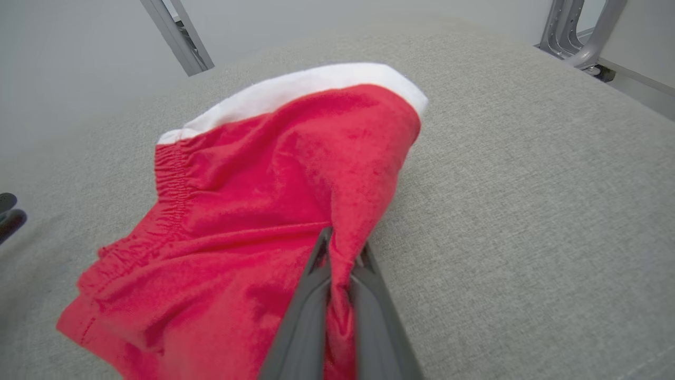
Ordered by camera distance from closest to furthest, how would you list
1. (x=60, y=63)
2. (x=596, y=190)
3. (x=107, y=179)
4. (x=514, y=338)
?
(x=514, y=338)
(x=596, y=190)
(x=107, y=179)
(x=60, y=63)

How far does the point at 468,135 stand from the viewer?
19.3 centimetres

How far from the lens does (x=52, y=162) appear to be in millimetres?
299

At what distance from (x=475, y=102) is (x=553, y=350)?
18.6 cm

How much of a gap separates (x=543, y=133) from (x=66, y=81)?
835mm

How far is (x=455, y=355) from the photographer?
0.387 feet

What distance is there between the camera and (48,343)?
0.491ft

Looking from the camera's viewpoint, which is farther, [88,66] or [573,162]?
[88,66]

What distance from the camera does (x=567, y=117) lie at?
0.600 feet

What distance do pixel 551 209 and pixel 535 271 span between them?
0.040 metres

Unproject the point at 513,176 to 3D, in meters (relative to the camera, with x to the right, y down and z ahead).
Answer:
(0.112, -0.022, 0.162)

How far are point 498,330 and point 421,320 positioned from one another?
35 millimetres

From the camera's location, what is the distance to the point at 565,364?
108mm

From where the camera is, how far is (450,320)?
0.412 ft

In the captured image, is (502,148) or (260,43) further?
(260,43)

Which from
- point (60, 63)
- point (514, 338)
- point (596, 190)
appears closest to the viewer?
point (514, 338)

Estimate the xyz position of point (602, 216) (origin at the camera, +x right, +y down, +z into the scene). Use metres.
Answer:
(0.146, 0.003, 0.137)

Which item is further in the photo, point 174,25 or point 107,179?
point 174,25

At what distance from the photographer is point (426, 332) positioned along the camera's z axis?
124 mm

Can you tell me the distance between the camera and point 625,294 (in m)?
0.114

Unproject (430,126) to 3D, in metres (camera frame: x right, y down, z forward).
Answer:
(0.075, -0.068, 0.207)

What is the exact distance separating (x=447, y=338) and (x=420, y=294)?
23 mm

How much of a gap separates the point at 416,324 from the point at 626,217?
0.130m
